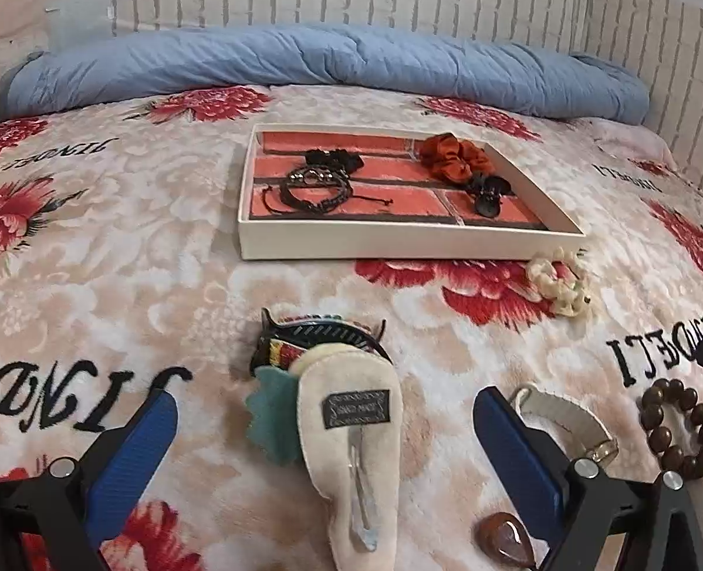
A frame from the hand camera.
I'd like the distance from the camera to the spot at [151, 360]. 7.6 inches
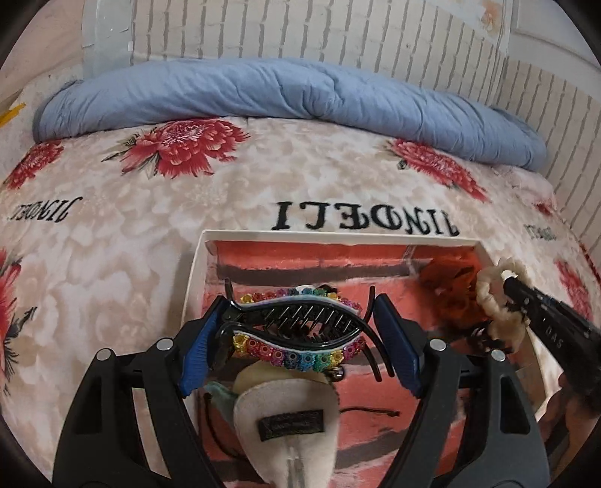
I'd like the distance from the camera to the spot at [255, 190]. 11.3 inches
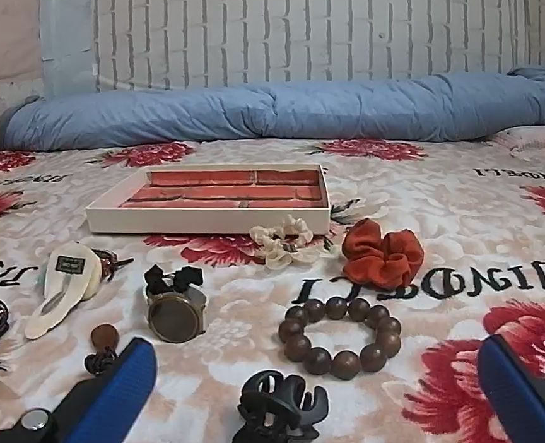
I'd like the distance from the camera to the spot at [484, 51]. 51.7 inches
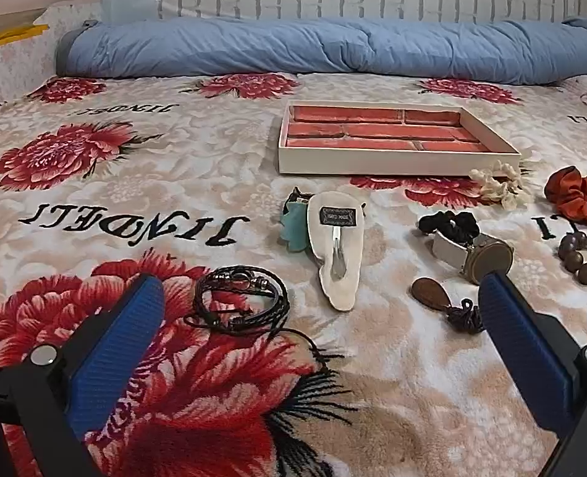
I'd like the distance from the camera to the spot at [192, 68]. 38.9 inches
